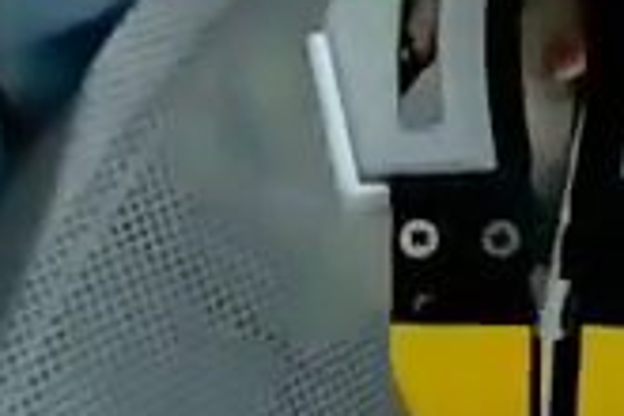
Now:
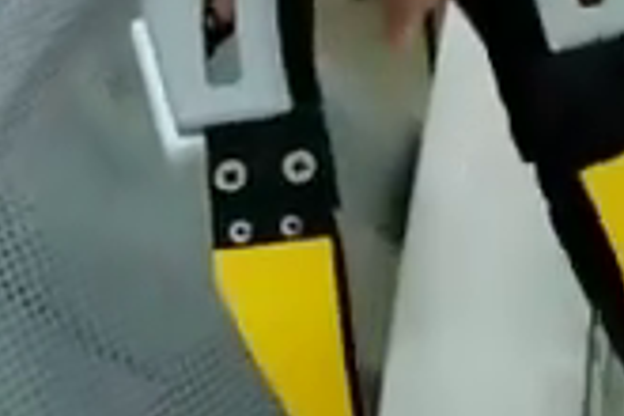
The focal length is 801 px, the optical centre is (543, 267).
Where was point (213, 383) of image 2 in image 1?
[350, 370]
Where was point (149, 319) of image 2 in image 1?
[293, 298]
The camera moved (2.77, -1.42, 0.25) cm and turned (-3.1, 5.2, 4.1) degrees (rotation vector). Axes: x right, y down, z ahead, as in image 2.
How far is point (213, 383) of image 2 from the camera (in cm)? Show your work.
In image 1: (350, 370)
Lens distortion: too large to triangulate
Depth by eye ≈ 26.8 cm
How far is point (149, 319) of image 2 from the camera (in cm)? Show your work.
In image 1: (293, 298)
Lens distortion: too large to triangulate
Depth by eye ≈ 25.0 cm
